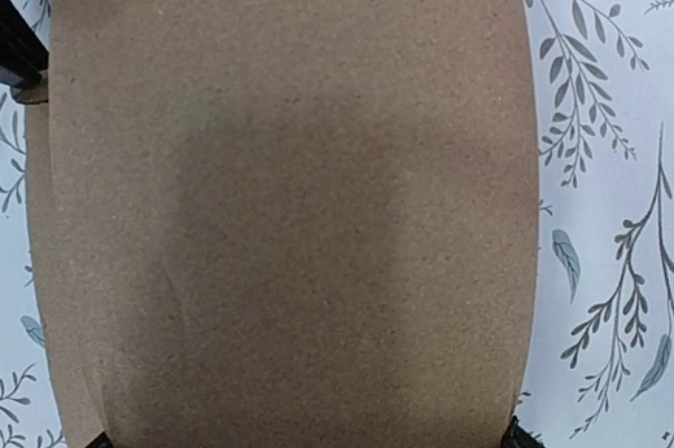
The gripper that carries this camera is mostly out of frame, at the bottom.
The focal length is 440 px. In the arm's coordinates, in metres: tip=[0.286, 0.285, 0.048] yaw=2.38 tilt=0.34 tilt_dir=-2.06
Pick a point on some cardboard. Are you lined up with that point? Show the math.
Cardboard: pixel (283, 159)
Spot straight below the gripper: (309, 446)
Gap right in the image: about -0.002 m
Gap up in the image: about 0.064 m
Image right, in the arm's axes = (cos(yaw), sin(yaw)) = (cos(2.38), sin(2.38)) = (-0.724, 0.690)
Image up, in the arm's axes = (-sin(yaw), cos(yaw)) = (-0.690, -0.724)
Move = gap right * image right + gap up * image up = -0.002 * (-0.724, 0.690) + 0.064 * (-0.690, -0.724) = (-0.043, -0.048) m
Goal = tip + move = (0.286, 0.285) + (-0.043, -0.048) = (0.243, 0.237) m
Length of the move = sqrt((-0.043)^2 + (-0.048)^2) = 0.064 m
Lined up (within 0.02 m)? 0.064 >= 0.02, so no
